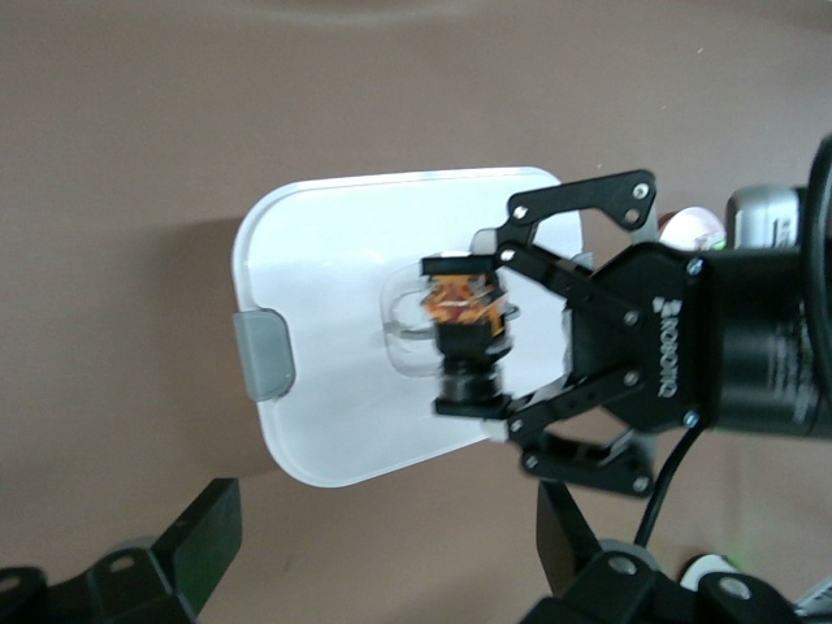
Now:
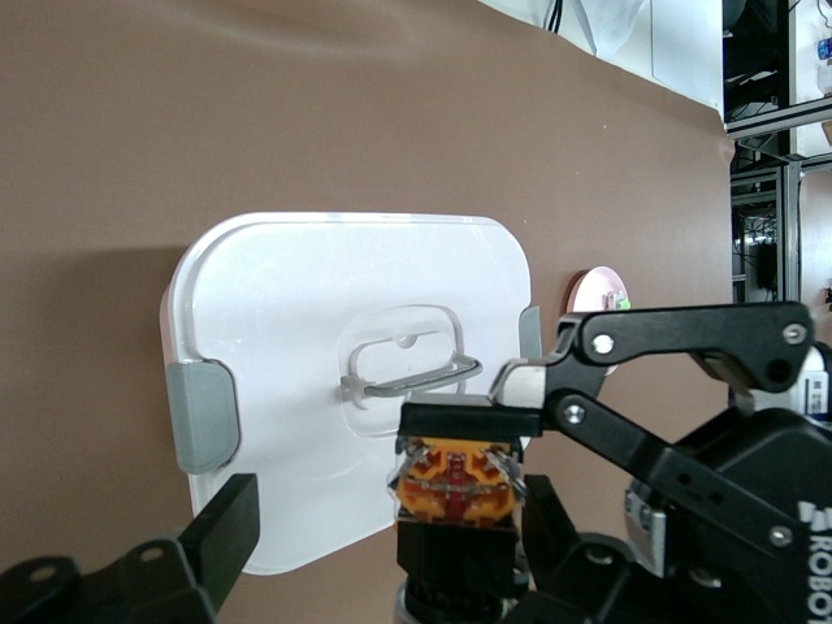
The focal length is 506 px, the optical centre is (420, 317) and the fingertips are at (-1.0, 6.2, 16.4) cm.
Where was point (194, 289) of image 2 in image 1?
[249, 250]
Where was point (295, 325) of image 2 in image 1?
[339, 278]
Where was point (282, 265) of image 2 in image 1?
[325, 226]
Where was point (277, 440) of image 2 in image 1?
[328, 374]
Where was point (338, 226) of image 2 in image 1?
[376, 188]
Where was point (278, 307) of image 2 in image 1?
[323, 262]
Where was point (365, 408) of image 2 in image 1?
[408, 351]
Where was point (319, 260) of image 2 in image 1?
[358, 220]
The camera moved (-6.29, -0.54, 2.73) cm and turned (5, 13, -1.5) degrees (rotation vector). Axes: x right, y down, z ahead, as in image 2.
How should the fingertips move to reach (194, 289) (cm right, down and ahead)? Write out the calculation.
In image 1: (249, 250)
Lens distortion: small
With the camera's turn undone = (249, 250) rotated by (-5, -13, 1.5) degrees = (112, 283)
Shift in x = 112 - 194 = -82 px
Pixels from centre = 112 - 420 = -308 px
Depth = (focal length × move right - pixels from centre × move ahead) / shift = (506 × (-6.29) - (-308) × 2.73) / (-82) = (-3182.74 - (-840.84)) / (-82) = -2341.9 / (-82) = 28.6 cm
Right of the camera = (x - centre x) × depth / focal length = (194 - 420) × 28.6 / 506 = -12.8 cm
Down from the camera = (y - centre y) × depth / focal length = (289 - 317) × 28.6 / 506 = -1.6 cm
Offset = (right, down, depth) - fingertips = (-12.8, -1.6, 28.6) - (-1.0, 6.2, 16.4) = (-11.8, -7.8, 12.2) cm
Between the fingers? no
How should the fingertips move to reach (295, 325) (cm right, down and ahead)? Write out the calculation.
In image 1: (339, 278)
Lens distortion: small
With the camera's turn undone = (339, 278) rotated by (-5, -13, 1.5) degrees = (216, 318)
Shift in x = 216 - 295 = -79 px
Pixels from centre = 216 - 420 = -204 px
Depth = (focal length × move right - pixels from centre × move ahead) / shift = (506 × (-6.29) - (-204) × 2.73) / (-79) = (-3182.74 - (-556.92)) / (-79) = -2625.82 / (-79) = 33.2 cm
Right of the camera = (x - centre x) × depth / focal length = (295 - 420) × 33.2 / 506 = -8.2 cm
Down from the camera = (y - centre y) × depth / focal length = (325 - 317) × 33.2 / 506 = 0.5 cm
Offset = (right, down, depth) - fingertips = (-8.2, 0.5, 33.2) - (-1.0, 6.2, 16.4) = (-7.2, -5.7, 16.8) cm
Between the fingers? no
